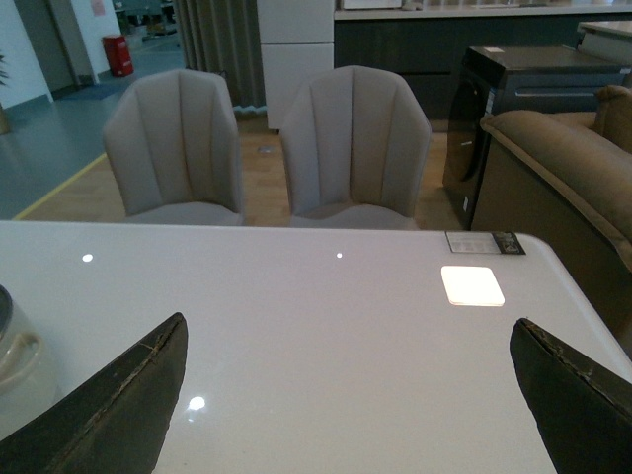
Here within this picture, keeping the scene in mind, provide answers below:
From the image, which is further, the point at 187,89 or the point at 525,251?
the point at 187,89

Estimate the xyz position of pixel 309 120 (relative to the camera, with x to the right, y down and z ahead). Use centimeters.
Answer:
(-1.9, -35.0, 113.9)

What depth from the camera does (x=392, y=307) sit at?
0.625 meters

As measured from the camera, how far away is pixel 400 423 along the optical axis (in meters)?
0.458

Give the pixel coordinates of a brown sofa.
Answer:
(563,169)

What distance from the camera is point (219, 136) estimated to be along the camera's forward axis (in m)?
1.177

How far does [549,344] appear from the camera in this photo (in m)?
0.087

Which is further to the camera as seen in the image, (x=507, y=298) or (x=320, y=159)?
(x=320, y=159)

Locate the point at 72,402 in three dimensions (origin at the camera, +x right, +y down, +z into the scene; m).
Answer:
(-0.043, 0.028, 0.068)

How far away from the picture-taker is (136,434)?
0.077m

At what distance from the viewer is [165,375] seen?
86 mm

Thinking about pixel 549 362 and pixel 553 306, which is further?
pixel 553 306

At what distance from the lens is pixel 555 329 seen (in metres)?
0.584

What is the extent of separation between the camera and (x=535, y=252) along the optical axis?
0.746 m

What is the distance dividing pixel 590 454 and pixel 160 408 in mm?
88

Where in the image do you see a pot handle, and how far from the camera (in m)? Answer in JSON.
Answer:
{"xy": [17, 359], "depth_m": 0.382}

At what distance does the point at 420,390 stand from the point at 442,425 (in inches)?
1.97

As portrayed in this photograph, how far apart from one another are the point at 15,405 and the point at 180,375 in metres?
0.406

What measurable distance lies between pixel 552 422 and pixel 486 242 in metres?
0.748
